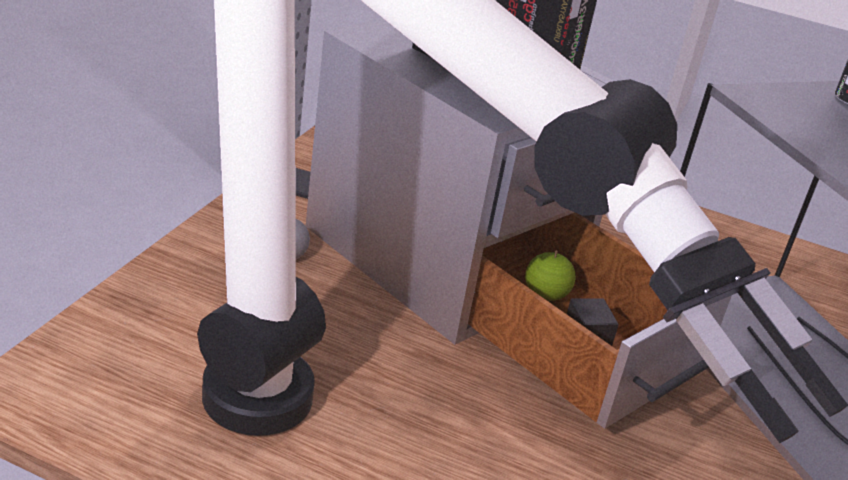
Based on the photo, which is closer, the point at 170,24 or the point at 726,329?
the point at 726,329

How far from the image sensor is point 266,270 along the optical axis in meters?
1.011

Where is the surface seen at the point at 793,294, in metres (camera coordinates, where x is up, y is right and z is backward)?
(-0.078, 0.529, -1.464)

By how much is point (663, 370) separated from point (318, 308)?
0.410 meters

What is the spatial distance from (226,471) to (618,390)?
16.92 inches

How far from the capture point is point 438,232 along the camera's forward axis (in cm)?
123.6

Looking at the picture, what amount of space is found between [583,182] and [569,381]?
1.240 feet

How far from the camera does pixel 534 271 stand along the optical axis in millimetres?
1321

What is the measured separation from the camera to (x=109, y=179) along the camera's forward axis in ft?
9.753

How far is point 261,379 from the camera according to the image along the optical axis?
3.406 ft

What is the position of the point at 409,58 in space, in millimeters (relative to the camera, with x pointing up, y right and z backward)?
(224, -18, -1260)

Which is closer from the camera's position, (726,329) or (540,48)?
(540,48)

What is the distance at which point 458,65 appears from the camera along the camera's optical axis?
0.860 metres

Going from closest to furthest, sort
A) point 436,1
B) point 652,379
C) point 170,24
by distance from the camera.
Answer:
point 436,1
point 652,379
point 170,24

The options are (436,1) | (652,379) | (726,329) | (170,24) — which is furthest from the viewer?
(170,24)

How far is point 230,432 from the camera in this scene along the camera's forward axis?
1.090 m

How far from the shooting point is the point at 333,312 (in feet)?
4.240

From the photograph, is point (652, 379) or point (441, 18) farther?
point (652, 379)

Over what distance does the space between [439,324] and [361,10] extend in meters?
3.348

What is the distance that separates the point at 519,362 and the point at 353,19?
10.846ft

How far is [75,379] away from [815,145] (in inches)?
33.87

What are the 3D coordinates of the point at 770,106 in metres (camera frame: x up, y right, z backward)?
(0.159, 0.413, -1.219)

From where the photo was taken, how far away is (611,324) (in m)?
1.254
